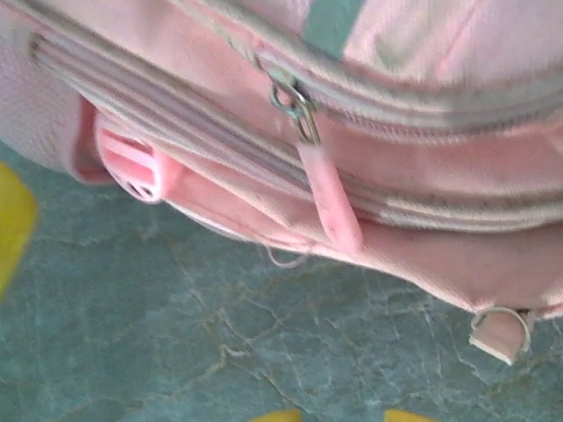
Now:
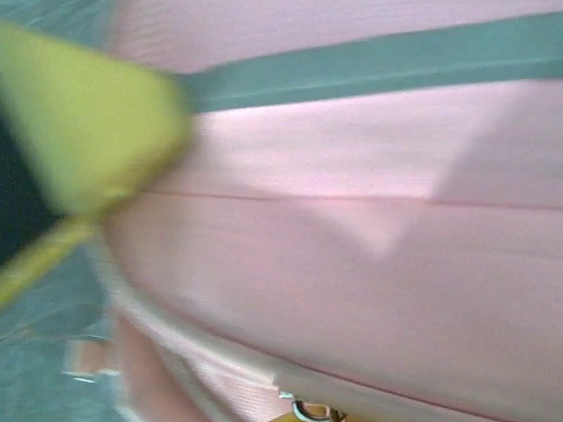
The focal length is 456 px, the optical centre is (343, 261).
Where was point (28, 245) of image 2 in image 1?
moved
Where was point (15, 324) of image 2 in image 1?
out of view
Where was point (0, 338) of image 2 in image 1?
out of view
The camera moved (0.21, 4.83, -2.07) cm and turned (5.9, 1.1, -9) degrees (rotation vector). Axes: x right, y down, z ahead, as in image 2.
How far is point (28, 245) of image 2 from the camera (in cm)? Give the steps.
Match in image 1: it moved, so can't triangulate
Estimated depth ≈ 7.7 cm
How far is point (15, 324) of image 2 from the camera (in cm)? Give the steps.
Match in image 1: out of view, so can't triangulate
Estimated depth ≈ 24.8 cm
